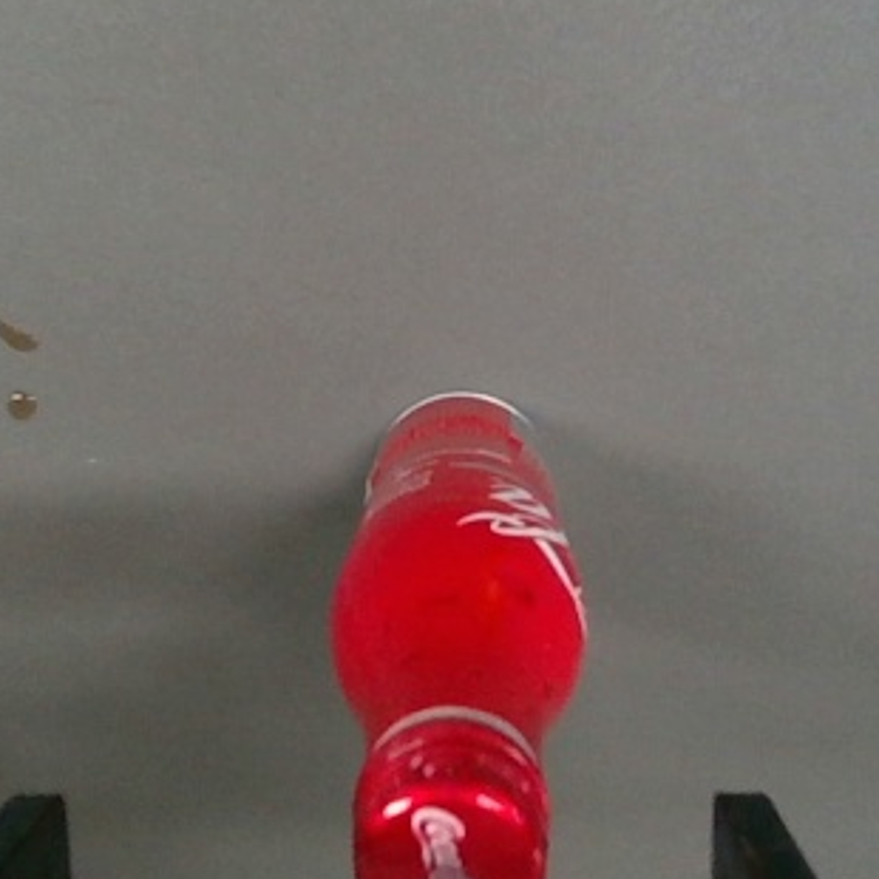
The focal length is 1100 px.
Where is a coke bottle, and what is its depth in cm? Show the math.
Pixel: (455, 596)
Edges: (338, 670), (577, 670)
Size in pixels = 577 - 338 = 239 px
Real size: about 4.3 cm
Depth = focal length * real size / size in pixels = 1100 * 4.3 / 239 = 19.8 cm
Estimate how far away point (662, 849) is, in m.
0.355
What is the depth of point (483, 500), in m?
0.222
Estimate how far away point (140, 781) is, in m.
0.351
